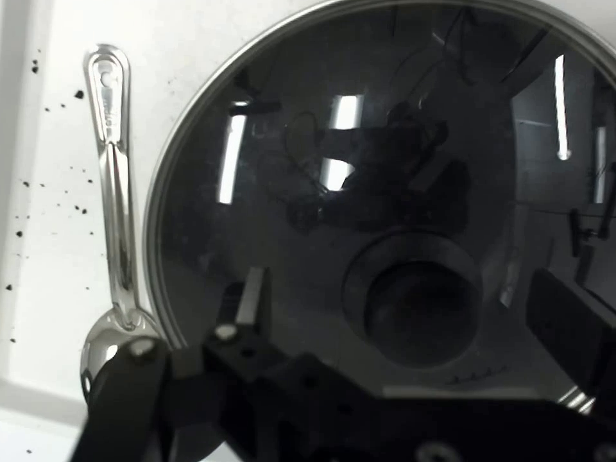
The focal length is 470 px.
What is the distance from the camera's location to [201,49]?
322 millimetres

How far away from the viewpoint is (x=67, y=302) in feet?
1.29

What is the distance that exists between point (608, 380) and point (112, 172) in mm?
337

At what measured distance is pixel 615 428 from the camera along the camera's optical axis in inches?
3.09

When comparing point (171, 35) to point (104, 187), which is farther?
point (104, 187)

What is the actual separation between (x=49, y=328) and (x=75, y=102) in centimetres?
19.5

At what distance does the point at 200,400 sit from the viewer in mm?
114

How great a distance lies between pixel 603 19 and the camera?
0.974 ft

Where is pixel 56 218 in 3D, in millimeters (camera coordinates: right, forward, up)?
(-197, 371, 10)

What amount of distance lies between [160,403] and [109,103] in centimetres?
29.5

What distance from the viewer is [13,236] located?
0.38 m

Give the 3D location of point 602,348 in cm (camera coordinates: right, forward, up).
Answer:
(7.6, 12.0, -3.0)

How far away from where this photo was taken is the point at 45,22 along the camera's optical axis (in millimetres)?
318

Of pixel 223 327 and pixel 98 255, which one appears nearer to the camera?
pixel 223 327

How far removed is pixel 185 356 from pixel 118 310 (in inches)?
11.88

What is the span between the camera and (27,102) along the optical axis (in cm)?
33.7

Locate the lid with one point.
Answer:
(411, 167)

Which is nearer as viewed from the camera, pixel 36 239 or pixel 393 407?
pixel 393 407
